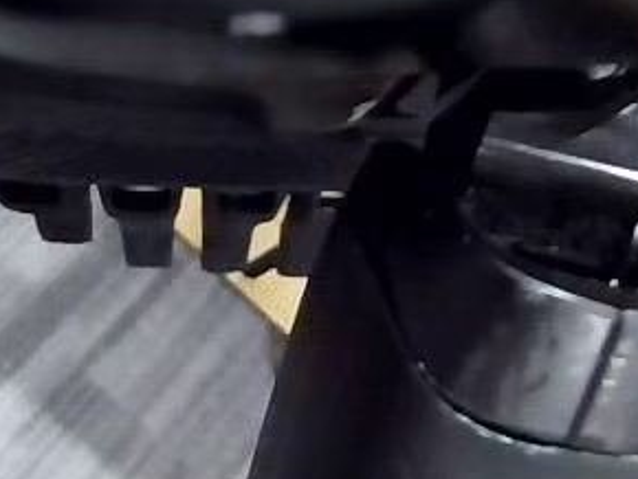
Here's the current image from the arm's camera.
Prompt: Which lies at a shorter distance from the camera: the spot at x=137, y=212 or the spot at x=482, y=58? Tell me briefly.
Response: The spot at x=482, y=58, by the look of it.

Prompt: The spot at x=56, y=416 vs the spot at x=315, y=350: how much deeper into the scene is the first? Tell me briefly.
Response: Estimated 51.6 cm.

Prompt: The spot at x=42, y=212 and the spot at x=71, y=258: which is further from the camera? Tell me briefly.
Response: The spot at x=71, y=258, I'd say.

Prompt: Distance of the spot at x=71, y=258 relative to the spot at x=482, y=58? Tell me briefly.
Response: My estimate is 63.0 cm.

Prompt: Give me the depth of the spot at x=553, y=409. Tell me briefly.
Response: Roughly 5.0 cm.

